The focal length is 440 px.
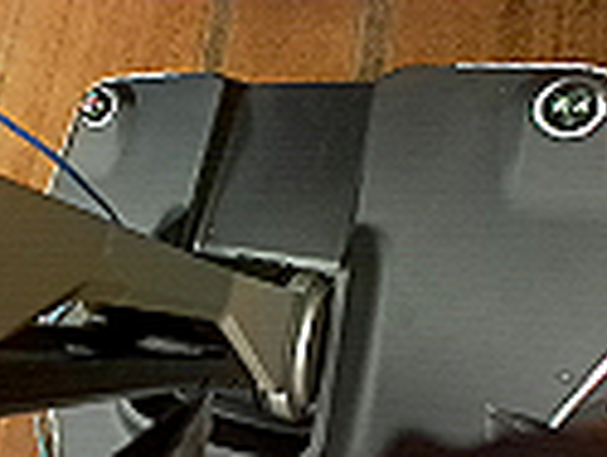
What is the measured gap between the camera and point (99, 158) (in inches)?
21.29

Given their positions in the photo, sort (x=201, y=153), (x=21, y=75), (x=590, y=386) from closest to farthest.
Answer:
(x=590, y=386) < (x=201, y=153) < (x=21, y=75)

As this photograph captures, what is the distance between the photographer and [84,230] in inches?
6.81

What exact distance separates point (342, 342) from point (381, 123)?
20.9 centimetres

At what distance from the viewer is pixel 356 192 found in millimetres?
426

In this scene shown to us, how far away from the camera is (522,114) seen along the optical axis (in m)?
0.400

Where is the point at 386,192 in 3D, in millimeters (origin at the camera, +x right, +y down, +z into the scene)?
(76, -34, 409)

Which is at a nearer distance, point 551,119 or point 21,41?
point 551,119

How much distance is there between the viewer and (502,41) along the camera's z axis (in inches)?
27.12

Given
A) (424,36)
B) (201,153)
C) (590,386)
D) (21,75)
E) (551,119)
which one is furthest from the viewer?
(21,75)

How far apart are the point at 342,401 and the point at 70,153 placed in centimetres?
45.1

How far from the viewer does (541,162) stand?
387 millimetres

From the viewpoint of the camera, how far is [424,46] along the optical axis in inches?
28.50

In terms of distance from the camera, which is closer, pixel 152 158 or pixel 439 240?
pixel 439 240

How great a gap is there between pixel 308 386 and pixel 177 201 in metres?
0.256

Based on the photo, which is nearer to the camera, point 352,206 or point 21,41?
point 352,206

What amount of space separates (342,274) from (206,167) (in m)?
0.211

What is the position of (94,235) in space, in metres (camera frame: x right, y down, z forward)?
(-0.086, 0.003, 0.177)

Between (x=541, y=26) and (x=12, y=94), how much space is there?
109.8 cm

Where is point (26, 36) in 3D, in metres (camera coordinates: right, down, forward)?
(-0.664, -0.462, 1.025)

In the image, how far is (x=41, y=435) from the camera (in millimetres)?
495

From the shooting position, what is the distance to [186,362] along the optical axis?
29.4 centimetres

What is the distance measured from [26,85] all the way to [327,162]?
2.948 ft
